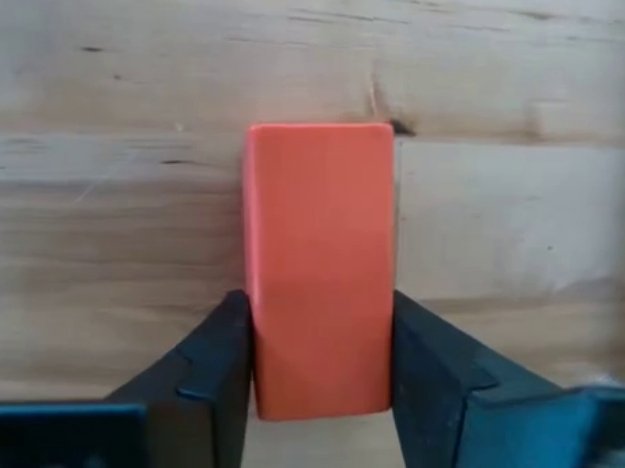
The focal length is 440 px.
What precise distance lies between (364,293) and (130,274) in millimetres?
59

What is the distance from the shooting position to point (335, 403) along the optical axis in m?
0.091

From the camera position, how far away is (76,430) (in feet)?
0.108

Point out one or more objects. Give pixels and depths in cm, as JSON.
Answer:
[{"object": "orange-red block", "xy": [319, 261], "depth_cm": 8.9}]

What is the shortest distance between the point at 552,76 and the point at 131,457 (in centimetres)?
14.2

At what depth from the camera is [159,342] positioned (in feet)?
0.366

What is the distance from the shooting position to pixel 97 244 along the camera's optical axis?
4.15 inches

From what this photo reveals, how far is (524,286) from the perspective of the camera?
13.6cm

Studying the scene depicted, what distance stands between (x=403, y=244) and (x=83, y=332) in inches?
3.45

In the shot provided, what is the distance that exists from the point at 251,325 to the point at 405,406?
0.033m

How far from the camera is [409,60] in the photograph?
0.121 metres

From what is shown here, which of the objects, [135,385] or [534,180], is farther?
[534,180]

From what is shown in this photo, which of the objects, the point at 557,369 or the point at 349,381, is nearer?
the point at 349,381

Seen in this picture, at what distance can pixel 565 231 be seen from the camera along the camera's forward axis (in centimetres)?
13.8

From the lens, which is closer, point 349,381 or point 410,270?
point 349,381

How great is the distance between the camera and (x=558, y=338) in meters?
0.141

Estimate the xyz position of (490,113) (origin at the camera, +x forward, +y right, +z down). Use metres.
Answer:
(0.128, 0.050, -0.034)

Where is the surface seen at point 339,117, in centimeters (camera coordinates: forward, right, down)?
(11.7, 0.7, -3.1)
